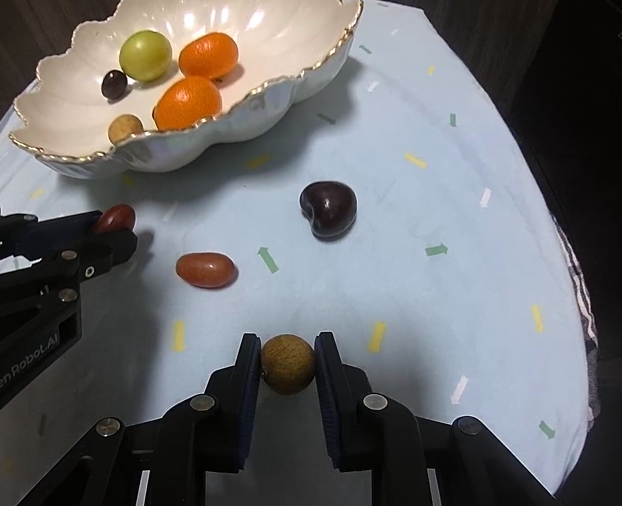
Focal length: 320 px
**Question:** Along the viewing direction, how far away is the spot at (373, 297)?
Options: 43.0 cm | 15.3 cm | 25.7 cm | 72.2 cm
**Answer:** 15.3 cm

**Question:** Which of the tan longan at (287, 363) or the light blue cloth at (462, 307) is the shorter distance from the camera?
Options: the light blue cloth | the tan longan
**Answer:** the tan longan

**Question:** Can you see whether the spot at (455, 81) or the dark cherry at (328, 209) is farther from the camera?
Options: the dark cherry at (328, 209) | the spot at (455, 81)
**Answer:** the spot at (455, 81)

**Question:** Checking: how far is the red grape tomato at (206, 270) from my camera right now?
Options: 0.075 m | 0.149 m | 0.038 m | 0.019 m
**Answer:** 0.149 m

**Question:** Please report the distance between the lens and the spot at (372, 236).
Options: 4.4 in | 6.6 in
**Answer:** 6.6 in

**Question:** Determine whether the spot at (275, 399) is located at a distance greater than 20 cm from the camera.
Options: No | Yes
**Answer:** No

